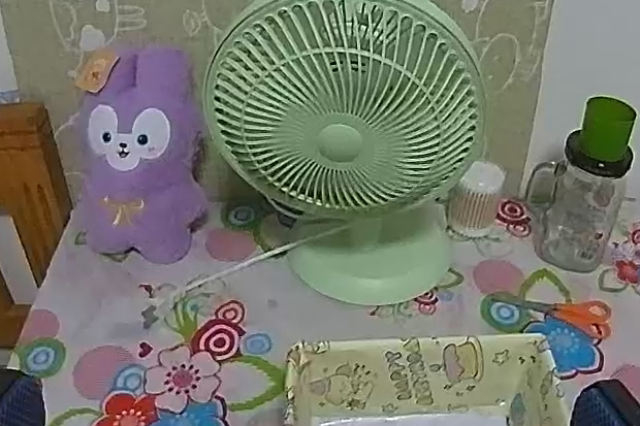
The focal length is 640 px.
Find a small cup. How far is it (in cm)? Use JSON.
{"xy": [479, 200], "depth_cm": 68.5}
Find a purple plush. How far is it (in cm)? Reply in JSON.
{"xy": [134, 157], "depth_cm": 63.4}
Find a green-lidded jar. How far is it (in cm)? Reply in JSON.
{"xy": [593, 183], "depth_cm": 59.5}
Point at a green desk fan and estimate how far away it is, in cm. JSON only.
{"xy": [348, 130], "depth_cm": 46.5}
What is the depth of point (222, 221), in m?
0.745
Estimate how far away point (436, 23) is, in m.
0.428
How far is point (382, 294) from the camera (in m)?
0.635
